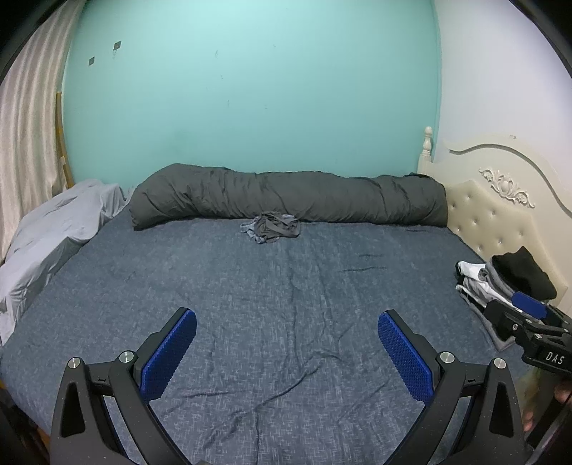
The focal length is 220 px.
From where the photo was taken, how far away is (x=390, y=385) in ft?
1.311

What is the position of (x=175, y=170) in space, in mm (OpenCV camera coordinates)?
(-561, -373, 974)

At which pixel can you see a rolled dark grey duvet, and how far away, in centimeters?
(286, 197), 103.7 centimeters

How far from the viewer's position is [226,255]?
0.796m

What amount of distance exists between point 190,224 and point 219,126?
0.606 meters

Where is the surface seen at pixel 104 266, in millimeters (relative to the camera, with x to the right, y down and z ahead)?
(-713, 87, 644)

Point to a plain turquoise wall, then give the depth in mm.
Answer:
(250, 100), 1042 mm

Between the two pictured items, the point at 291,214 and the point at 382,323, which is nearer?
the point at 382,323

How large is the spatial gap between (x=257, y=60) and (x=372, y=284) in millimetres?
1267

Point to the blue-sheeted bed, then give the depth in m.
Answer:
(286,286), 0.682 m

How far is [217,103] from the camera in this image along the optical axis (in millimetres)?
1030

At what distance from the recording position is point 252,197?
1.014 m

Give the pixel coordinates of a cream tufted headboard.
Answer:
[501, 215]

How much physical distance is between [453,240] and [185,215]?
53.38 inches

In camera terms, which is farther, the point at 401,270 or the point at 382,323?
the point at 401,270

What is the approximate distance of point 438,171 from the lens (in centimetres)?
107.3

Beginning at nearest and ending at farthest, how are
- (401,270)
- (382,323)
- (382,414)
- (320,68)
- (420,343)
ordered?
1. (420,343)
2. (382,323)
3. (382,414)
4. (401,270)
5. (320,68)

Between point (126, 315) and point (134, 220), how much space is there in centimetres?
55.1

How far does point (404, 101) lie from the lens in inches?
40.49

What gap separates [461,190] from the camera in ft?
2.911

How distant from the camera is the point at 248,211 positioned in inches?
39.70
